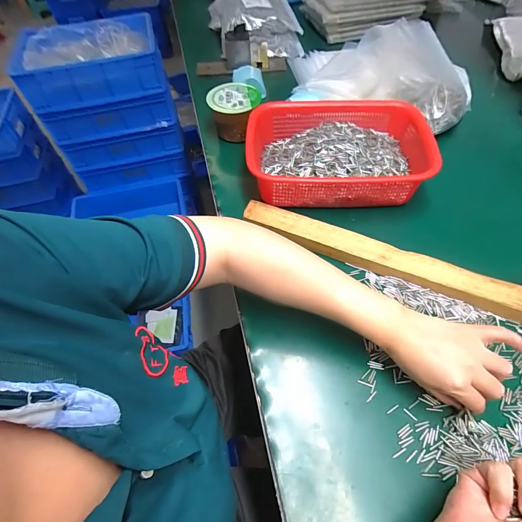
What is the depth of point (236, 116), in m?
0.566
